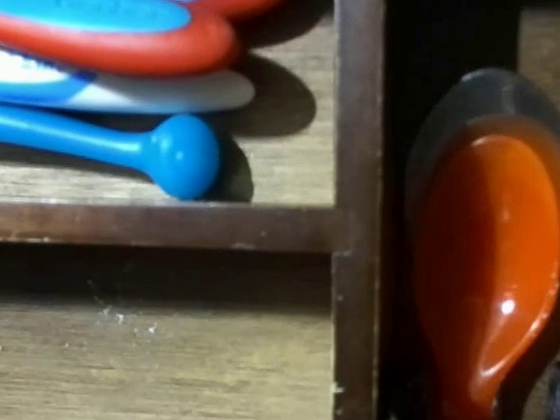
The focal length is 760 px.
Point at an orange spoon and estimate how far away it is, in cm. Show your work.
Pixel: (494, 170)
Edge pixels: (414, 296), (559, 288)
Size in the image = √((559 − 414)² + (296 − 288)²) = 145 px
Real size ≈ 3.3 cm
Distance from the camera = focal length × real size ÷ size in the image = 760 × 3.3 ÷ 145 = 17.3 cm
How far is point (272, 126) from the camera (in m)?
0.186
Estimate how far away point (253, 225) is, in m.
0.146
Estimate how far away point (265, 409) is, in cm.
19.8
